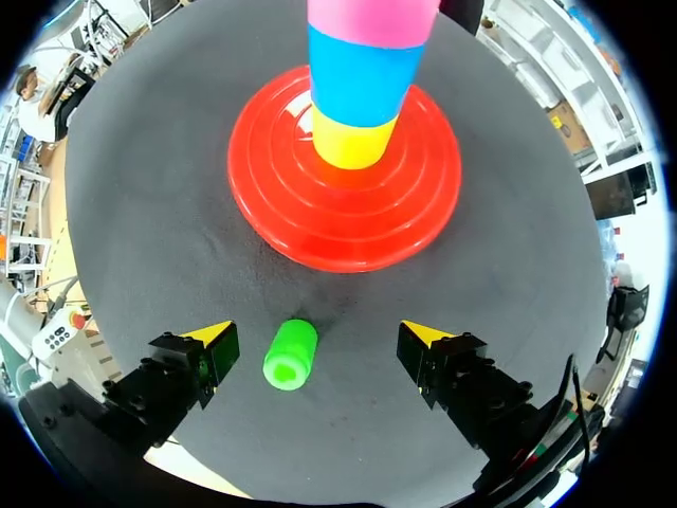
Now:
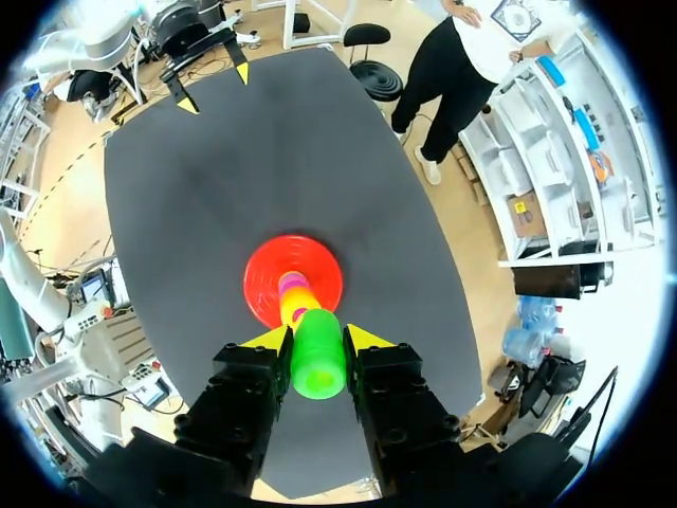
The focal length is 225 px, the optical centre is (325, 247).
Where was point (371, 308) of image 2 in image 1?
[505, 186]
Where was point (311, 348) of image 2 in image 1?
moved
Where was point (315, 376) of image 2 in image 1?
moved
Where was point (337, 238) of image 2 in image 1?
hidden
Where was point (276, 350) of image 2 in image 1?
on the gripper
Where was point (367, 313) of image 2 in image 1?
[503, 197]
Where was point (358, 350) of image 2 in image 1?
on the gripper
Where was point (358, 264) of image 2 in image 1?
[452, 106]
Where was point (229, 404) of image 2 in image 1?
on the gripper
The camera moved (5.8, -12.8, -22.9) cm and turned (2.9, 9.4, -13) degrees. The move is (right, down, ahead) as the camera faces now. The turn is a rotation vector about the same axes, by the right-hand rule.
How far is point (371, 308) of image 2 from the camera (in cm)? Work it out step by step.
In image 1: (505, 186)
Lens distortion: too large to triangulate
Depth ~ 40.8 cm
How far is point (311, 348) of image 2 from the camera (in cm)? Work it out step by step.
In image 1: it moved, so can't triangulate
Depth ~ 11.1 cm
